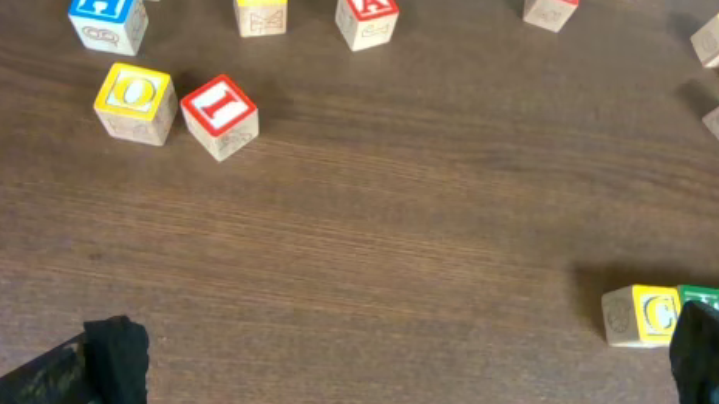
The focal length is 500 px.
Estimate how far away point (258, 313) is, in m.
0.260
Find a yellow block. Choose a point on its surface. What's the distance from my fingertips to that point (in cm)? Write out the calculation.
Where the fingertips would meet: pixel (387, 343), depth ≈ 9.5 cm
Yellow block: pixel (133, 89), depth ≈ 26.3 cm
Ahead = object depth - fingertip depth = 26.3 - 9.5 = 16.8 cm
Right of the fingertips ≈ -13.6 cm
Down from the fingertips ≈ -7.4 cm
Total distance = sqrt(ahead^2 + right^2 + down^2) = sqrt(16.8^2 + (-13.6)^2 + (-7.4)^2) = 22.8 cm
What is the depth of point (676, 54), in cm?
41.4
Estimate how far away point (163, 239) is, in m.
0.264
